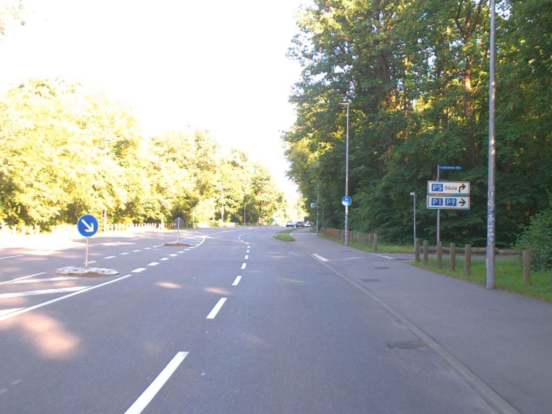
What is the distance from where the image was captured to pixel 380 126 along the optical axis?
4669 cm

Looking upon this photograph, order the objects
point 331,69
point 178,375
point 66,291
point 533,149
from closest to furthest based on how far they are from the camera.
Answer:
point 178,375 → point 66,291 → point 533,149 → point 331,69

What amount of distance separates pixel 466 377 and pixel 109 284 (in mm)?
11495

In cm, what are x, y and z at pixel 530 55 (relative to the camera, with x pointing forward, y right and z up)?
(1924, 708, 403)

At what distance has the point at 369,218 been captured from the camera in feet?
150

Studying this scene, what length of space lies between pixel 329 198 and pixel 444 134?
31.3m

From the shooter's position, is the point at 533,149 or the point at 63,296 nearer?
the point at 63,296

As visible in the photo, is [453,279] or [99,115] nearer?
[453,279]

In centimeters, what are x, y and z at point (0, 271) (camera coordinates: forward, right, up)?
(1958, -750, -169)

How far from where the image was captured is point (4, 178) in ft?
160

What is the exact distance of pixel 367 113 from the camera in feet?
170

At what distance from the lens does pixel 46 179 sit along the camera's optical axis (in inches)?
2092

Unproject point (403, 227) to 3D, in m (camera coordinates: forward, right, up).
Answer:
(43.52, 7.96, -1.23)

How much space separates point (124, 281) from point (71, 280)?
1288mm

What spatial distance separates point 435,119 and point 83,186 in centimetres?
2952

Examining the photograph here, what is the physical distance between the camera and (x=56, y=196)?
2113 inches

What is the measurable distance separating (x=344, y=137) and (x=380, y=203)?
14.5m

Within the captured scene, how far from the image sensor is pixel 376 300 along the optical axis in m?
14.5

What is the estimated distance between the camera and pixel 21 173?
50.7 m

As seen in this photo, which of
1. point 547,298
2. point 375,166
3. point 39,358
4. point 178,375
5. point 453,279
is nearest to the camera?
point 178,375

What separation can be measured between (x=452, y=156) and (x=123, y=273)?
96.0ft

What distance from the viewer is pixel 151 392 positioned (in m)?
6.57
